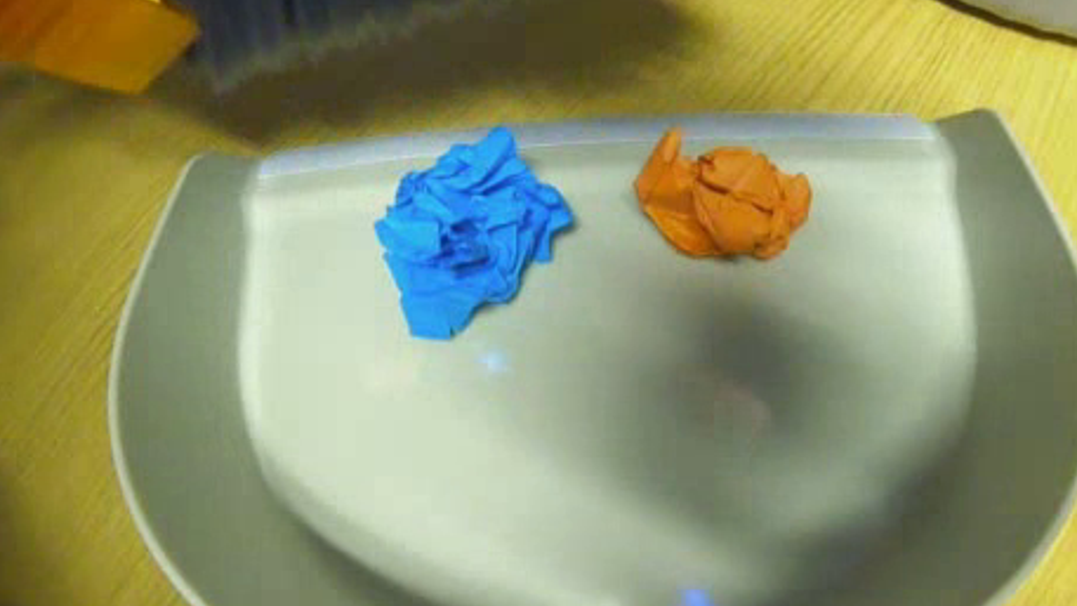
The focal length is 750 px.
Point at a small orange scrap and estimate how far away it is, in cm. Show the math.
Location: (722, 199)
Edges: (636, 177), (799, 225)
Size in pixels = sqrt((799 - 636)**2 + (225 - 177)**2) = 170 px
Physical size ~ 4.1 cm
Depth = focal length * physical size / size in pixels = 750 * 4.1 / 170 = 18.1 cm
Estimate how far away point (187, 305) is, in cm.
16.6
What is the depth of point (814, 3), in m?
0.224
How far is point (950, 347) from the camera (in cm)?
17.0
